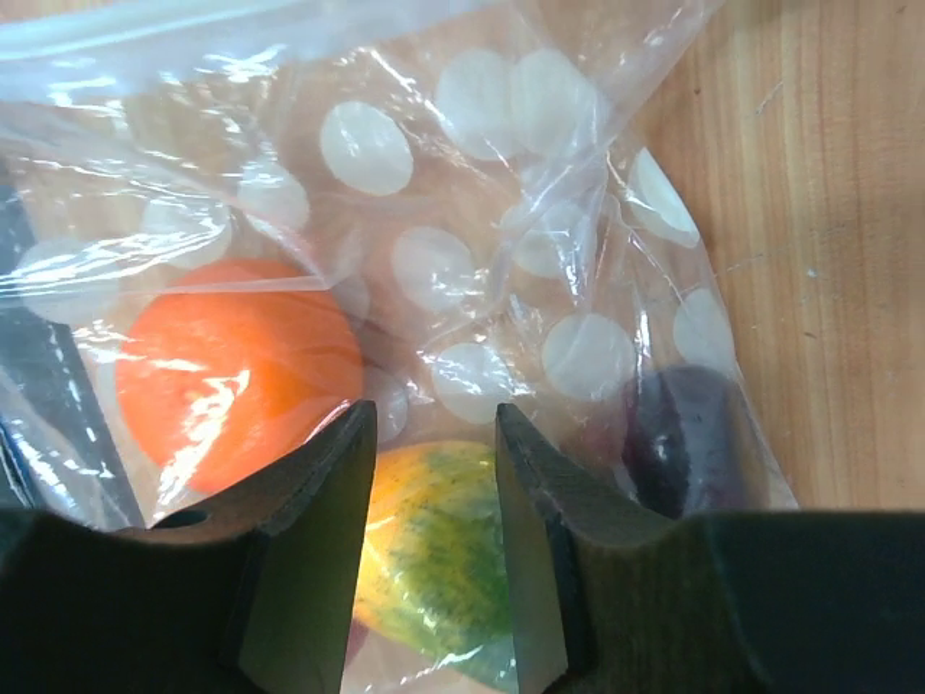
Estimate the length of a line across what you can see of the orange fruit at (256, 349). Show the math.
Actual size ≈ 7.3 cm
Opposite edges: (138, 442), (328, 293)
Apparent size = √((328 − 138)² + (442 − 293)²) = 241 px
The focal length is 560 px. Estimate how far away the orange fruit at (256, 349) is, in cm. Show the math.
Distance = focal length × actual size / apparent size = 560 × 7.3 / 241 = 17.0 cm
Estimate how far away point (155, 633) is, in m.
0.048
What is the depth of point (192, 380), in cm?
15.8
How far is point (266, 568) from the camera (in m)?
0.065
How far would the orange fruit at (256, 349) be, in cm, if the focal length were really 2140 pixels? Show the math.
Distance = focal length × actual size / apparent size = 2140 × 7.3 / 241 = 64.8 cm
